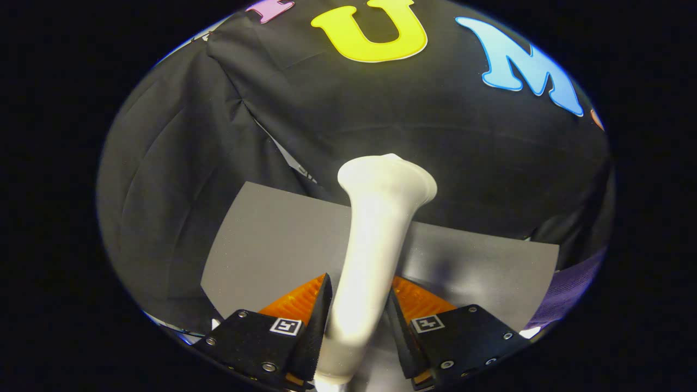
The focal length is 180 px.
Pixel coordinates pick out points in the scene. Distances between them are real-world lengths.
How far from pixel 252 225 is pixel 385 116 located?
1.745ft

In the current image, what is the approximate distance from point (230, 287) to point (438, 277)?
12.94 inches

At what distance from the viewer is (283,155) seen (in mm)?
827

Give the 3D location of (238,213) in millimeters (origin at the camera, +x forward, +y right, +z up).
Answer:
(317, -240, -24)

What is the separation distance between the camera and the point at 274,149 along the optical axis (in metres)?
0.764

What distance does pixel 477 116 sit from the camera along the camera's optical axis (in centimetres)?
35.9

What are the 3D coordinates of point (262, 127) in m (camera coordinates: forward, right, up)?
(0.656, -0.407, 0.390)

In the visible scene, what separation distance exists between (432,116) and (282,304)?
59.6 centimetres

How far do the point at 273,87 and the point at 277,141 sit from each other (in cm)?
30.4

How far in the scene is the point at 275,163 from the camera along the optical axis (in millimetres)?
804

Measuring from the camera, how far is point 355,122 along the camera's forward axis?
0.585 meters

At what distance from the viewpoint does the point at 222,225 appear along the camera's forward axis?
1.063ft

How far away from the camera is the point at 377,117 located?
1.760 ft

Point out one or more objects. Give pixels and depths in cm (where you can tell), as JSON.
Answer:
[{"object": "white garment steamer", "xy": [376, 240]}, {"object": "grey board", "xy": [271, 245], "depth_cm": 23.6}]

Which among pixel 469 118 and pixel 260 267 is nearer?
pixel 260 267

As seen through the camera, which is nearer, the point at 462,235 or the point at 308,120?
the point at 462,235

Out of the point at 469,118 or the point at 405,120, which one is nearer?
the point at 469,118

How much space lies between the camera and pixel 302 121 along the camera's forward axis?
0.624 metres
